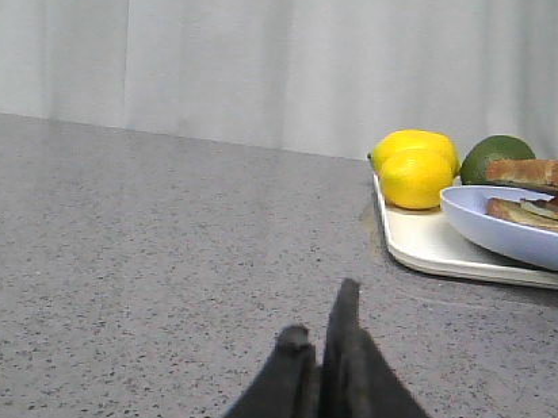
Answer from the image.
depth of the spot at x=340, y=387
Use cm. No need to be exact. about 10 cm
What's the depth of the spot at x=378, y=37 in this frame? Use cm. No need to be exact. about 75 cm
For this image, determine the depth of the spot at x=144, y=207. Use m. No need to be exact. about 0.53 m
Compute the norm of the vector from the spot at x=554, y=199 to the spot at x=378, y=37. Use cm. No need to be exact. about 33 cm
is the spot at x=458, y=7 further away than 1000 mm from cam nope
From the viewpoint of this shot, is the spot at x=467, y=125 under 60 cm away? nope
